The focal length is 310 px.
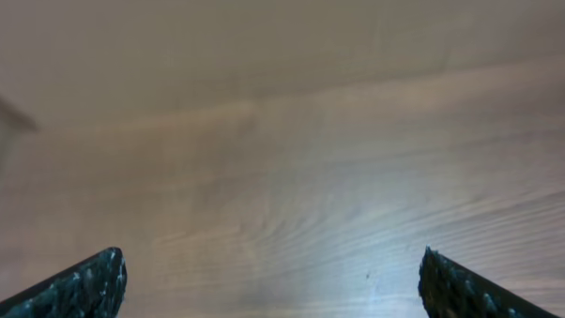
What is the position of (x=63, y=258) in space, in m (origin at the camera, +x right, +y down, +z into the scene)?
(-0.353, 0.160, 0.480)

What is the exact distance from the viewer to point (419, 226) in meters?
0.449

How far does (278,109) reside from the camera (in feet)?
1.917

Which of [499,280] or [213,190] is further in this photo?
[213,190]

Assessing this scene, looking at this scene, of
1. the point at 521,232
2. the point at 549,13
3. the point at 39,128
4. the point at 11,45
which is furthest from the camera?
the point at 39,128

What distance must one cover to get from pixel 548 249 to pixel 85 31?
0.733 metres

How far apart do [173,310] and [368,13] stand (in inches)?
20.74

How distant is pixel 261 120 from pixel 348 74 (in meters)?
0.186

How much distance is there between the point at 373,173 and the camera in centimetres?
49.9

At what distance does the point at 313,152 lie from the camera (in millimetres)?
530

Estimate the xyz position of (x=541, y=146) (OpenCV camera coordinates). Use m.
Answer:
(0.414, -0.020, 0.492)

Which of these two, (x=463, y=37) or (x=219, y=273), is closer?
(x=219, y=273)

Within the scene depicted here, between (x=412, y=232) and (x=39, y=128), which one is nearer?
(x=412, y=232)

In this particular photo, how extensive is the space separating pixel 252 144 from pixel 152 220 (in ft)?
0.695

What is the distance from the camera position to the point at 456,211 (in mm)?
455

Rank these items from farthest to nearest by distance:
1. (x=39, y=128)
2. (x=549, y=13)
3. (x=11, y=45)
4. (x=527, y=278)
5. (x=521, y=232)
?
(x=39, y=128) > (x=549, y=13) > (x=11, y=45) > (x=521, y=232) > (x=527, y=278)

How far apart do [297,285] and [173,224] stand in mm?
220

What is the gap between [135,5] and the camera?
1.398ft

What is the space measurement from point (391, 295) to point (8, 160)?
739 millimetres

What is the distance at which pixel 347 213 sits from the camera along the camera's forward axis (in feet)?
1.544

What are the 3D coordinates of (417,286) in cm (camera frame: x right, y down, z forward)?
(18.1, 17.1, 41.1)

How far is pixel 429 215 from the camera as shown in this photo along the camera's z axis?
457 mm

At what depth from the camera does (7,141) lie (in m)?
0.611
